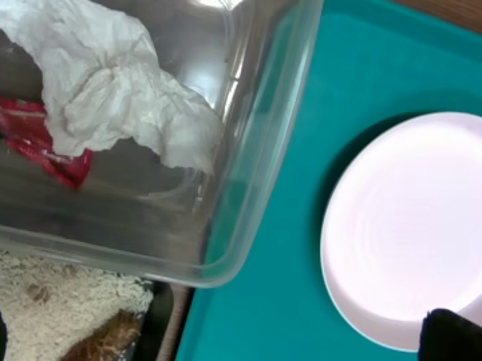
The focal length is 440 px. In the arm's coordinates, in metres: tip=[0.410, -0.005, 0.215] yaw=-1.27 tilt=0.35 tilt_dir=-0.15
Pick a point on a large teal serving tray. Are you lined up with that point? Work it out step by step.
Large teal serving tray: pixel (273, 356)
Going straight down, the gripper lands at: (163, 177)
Error right in the picture ≈ 0.086 m
Error up in the picture ≈ -0.147 m
Picture right, in the arm's axes = (cos(yaw), sin(yaw)) = (cos(-1.27), sin(-1.27)) = (0.296, -0.955)
Picture up, in the arm's axes = (-sin(yaw), cos(yaw)) = (0.955, 0.296)
Move = error right · picture right + error up · picture up = 0.086 · (0.296, -0.955) + (-0.147) · (0.955, 0.296) = (-0.115, -0.126) m
Target = tip + move = (0.410, -0.005) + (-0.115, -0.126) = (0.295, -0.131) m
Distance to move = √((-0.115)² + (-0.126)²) = 0.171 m
Lined up (within 0.02 m)? 0.171 ≥ 0.02, so no
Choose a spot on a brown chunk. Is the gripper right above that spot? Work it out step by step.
Brown chunk: pixel (89, 358)
Going straight down, the gripper lands at: (163, 177)
Error right in the picture ≈ -0.053 m
Error up in the picture ≈ -0.125 m
Picture right, in the arm's axes = (cos(yaw), sin(yaw)) = (cos(-1.27), sin(-1.27)) = (0.296, -0.955)
Picture up, in the arm's axes = (-sin(yaw), cos(yaw)) = (0.955, 0.296)
Move = error right · picture right + error up · picture up = -0.053 · (0.296, -0.955) + (-0.125) · (0.955, 0.296) = (-0.135, 0.014) m
Target = tip + move = (0.410, -0.005) + (-0.135, 0.014) = (0.275, 0.009) m
Distance to move = √((-0.135)² + 0.014²) = 0.136 m
Lined up (within 0.02 m)? 0.136 ≥ 0.02, so no
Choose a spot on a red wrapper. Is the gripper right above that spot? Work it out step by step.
Red wrapper: pixel (12, 118)
Going straight down, the gripper lands at: (163, 177)
Error right in the picture ≈ -0.090 m
Error up in the picture ≈ 0.041 m
Picture right, in the arm's axes = (cos(yaw), sin(yaw)) = (cos(-1.27), sin(-1.27)) = (0.296, -0.955)
Picture up, in the arm's axes = (-sin(yaw), cos(yaw)) = (0.955, 0.296)
Move = error right · picture right + error up · picture up = -0.090 · (0.296, -0.955) + 0.041 · (0.955, 0.296) = (0.013, 0.098) m
Target = tip + move = (0.410, -0.005) + (0.013, 0.098) = (0.423, 0.093) m
Distance to move = √(0.013² + 0.098²) = 0.099 m
Lined up (within 0.02 m)? 0.099 ≥ 0.02, so no
